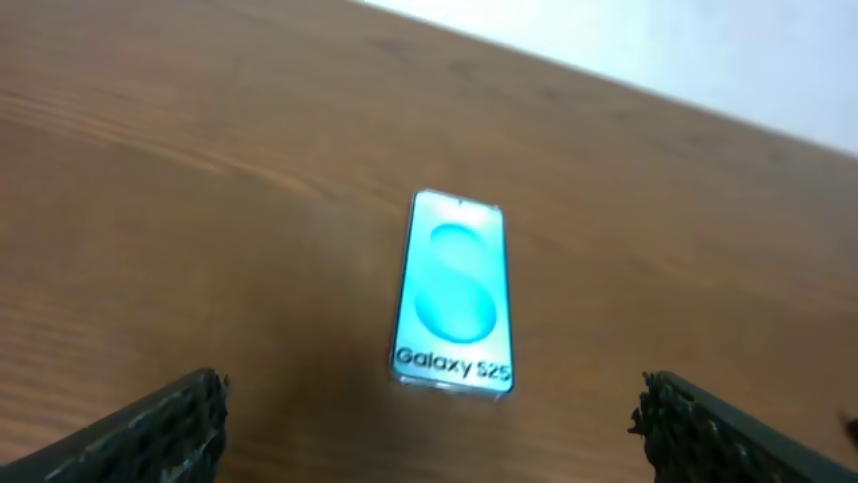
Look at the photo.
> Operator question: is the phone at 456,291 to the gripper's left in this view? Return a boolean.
False
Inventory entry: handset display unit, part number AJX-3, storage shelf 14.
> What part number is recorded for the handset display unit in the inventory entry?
Part number AJX-3
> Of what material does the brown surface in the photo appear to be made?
The brown surface appears to be made of wood.
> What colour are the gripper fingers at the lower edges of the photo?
The gripper fingers are black.
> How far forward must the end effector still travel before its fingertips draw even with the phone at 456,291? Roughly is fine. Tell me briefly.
The phone at 456,291: 0.16 m.
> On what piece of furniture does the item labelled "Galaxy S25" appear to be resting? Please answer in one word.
Table
